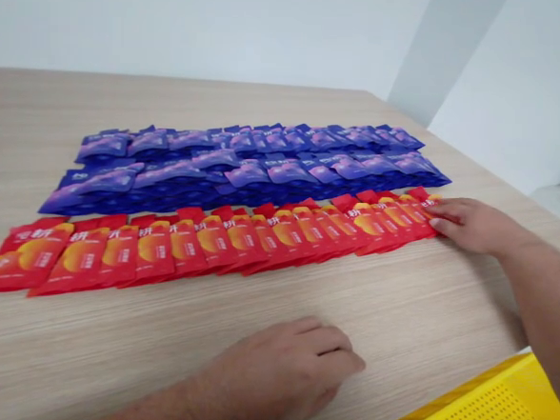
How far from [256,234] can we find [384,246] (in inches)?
6.81

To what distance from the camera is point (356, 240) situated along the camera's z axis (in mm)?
380

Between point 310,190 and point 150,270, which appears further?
point 310,190

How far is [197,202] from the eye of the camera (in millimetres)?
434

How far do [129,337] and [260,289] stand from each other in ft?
0.44

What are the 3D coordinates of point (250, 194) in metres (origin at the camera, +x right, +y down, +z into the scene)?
(-0.039, -0.027, 0.433)

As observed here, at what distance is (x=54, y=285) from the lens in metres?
0.32

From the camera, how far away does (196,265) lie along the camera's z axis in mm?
340

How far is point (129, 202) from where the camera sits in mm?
422

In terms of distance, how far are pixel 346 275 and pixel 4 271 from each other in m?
0.36

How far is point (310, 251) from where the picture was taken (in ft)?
1.19

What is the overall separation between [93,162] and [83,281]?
0.914 ft

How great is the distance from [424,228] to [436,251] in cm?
5.0

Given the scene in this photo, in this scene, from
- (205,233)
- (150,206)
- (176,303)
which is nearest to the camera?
(176,303)

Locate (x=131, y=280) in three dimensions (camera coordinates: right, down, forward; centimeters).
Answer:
(-15.4, 10.0, 32.3)

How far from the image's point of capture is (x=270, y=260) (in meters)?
0.35

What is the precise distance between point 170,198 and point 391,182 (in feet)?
1.13

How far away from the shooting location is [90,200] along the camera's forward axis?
40.5cm

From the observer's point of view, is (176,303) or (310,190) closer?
(176,303)

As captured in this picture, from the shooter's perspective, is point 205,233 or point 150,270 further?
point 205,233

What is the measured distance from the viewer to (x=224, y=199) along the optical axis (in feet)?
1.42

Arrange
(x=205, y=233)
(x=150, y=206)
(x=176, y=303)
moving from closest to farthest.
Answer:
(x=176, y=303), (x=205, y=233), (x=150, y=206)

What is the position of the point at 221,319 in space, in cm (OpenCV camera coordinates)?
(-5.9, 14.9, 29.6)
